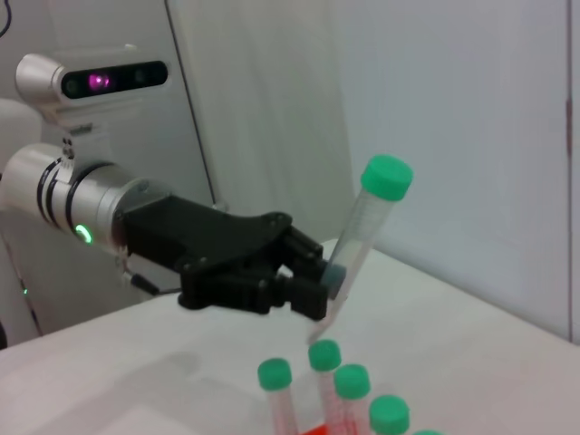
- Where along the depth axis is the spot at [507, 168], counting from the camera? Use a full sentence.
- By my estimate, the spot at [507, 168] is 21.4 in from the camera.
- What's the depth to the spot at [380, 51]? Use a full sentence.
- From the viewpoint of this photo, the spot at [380, 51] is 26.1 in away.
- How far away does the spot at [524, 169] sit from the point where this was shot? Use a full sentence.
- The camera is separated from the spot at [524, 169] by 20.6 in.
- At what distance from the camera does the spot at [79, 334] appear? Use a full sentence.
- Seen from the camera, the spot at [79, 334] lies at a depth of 27.9 in.
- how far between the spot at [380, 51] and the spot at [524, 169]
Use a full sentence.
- A string stretched from the spot at [380, 51] to the spot at [524, 169] would measure 9.4 in.
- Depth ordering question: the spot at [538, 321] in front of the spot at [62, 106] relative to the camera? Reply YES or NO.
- NO
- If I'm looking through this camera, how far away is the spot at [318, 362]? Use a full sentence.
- Relative to the camera, the spot at [318, 362] sits at a depth of 13.6 in.
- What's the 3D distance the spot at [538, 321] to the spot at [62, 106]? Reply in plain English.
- Straight-line distance, the spot at [538, 321] to the spot at [62, 106]: 19.2 in.
